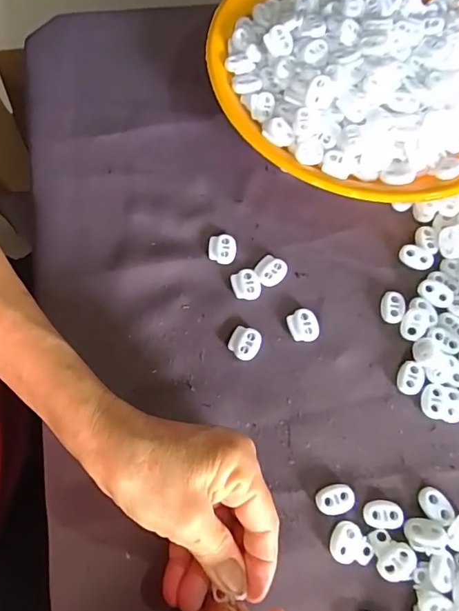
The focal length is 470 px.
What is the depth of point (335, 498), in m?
0.278
